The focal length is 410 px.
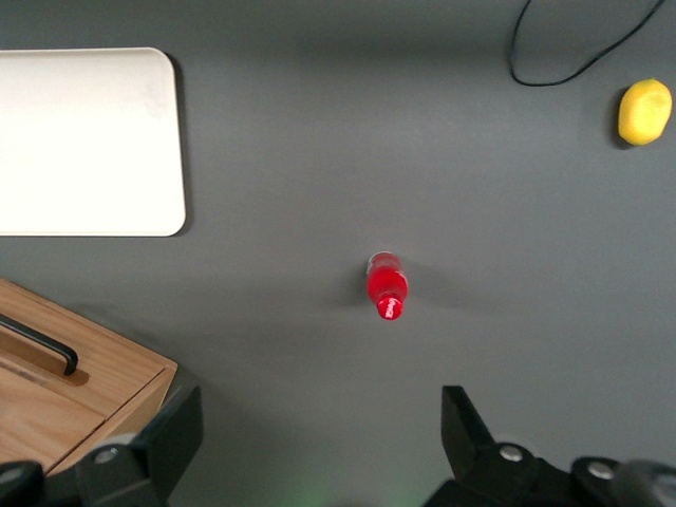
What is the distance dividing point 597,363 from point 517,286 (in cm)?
18.5

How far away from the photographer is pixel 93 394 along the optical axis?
20.78 inches

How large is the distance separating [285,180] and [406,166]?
0.585 ft

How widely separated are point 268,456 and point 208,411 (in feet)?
0.430

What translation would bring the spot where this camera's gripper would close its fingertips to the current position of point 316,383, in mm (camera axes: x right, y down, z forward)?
(-35, 161, 514)

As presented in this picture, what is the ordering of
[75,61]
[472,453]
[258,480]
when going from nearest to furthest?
[472,453] < [75,61] < [258,480]

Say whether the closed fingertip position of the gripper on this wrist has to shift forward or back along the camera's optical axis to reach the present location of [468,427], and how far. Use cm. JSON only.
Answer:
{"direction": "back", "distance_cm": 4.4}

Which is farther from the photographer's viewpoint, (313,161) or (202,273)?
(202,273)

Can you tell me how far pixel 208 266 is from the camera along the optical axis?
63.8cm

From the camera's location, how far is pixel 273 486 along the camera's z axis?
713mm

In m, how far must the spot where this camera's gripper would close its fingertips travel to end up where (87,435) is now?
0.453

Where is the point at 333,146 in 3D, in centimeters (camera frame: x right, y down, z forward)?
(-1.5, -15.6, 59.2)

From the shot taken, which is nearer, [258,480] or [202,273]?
[202,273]

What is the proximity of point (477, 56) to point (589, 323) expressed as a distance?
0.433m

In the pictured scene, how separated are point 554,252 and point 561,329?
123 millimetres

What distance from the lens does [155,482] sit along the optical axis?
0.358 feet

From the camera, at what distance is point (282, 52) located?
0.570m

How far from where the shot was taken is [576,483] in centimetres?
8.9

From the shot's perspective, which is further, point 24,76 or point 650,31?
point 24,76

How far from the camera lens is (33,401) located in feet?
1.557

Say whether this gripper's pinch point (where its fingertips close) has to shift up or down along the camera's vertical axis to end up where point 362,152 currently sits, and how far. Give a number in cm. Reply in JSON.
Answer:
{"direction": "up", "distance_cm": 20.0}

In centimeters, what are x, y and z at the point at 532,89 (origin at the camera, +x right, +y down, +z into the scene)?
(26.4, -23.0, 56.3)

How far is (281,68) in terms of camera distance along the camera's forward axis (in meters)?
0.574

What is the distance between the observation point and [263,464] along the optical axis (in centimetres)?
70.5

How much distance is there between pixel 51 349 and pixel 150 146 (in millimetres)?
311

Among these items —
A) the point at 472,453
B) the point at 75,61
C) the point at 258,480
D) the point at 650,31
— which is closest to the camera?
the point at 472,453

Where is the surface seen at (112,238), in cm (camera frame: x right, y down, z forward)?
(-36.4, -2.5, 63.7)
